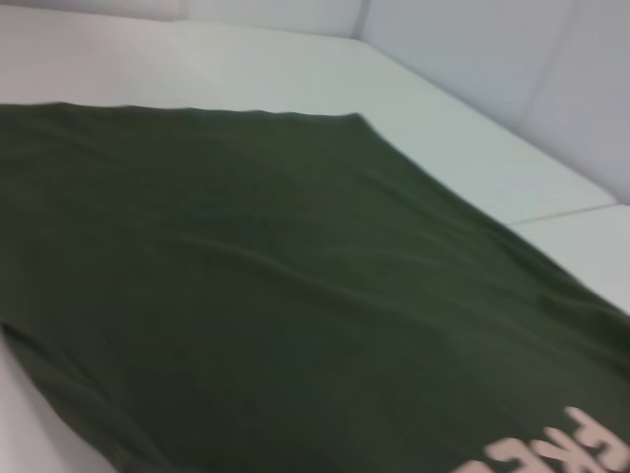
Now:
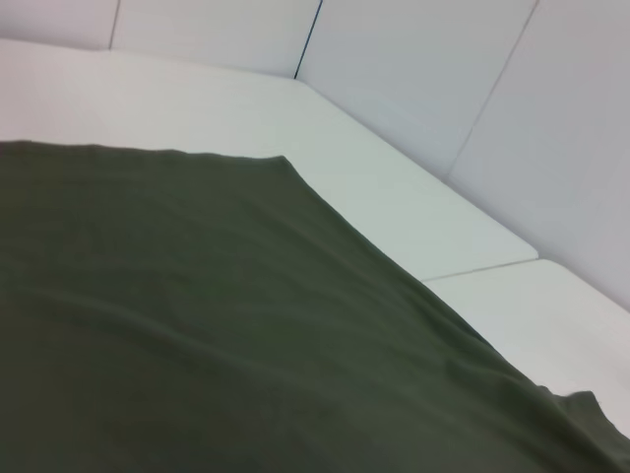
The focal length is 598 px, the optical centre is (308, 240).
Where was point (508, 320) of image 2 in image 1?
[593, 260]
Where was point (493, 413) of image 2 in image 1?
[589, 341]
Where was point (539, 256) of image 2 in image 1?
[617, 202]
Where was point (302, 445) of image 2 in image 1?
[419, 365]
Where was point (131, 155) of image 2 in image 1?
[223, 116]
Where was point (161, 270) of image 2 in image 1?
[269, 217]
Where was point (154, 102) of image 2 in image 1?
[232, 67]
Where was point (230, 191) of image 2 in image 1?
[316, 147]
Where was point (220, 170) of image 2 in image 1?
[304, 128]
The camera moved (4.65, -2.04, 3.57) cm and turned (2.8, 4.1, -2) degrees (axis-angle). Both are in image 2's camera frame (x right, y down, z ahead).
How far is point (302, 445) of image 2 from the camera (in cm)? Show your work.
Same point in image 1: (419, 365)
Lens distortion: small
Without the rotation = (419, 365) rotated by (-2.8, -4.1, 2) degrees = (371, 397)
Shift in x = 371 - 302 = 69 px
Pixels from centre = 371 - 308 = 63 px
Depth = (focal length * move right - pixels from centre * move ahead) / shift = (598 * 4.65 - 63 * 3.57) / 69 = (2780.7 - 224.91) / 69 = 2555.79 / 69 = 37.0 cm
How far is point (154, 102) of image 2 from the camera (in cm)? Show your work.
Same point in image 1: (232, 67)
Lens distortion: small
Without the rotation = (232, 67) rotated by (-2.8, -4.1, 2) degrees = (195, 93)
Shift in x = 195 - 154 = 41 px
Pixels from centre = 195 - 308 = -113 px
Depth = (focal length * move right - pixels from centre * move ahead) / shift = (598 * 4.65 - (-113) * 3.57) / 41 = (2780.7 - (-403.41)) / 41 = 3184.11 / 41 = 77.7 cm
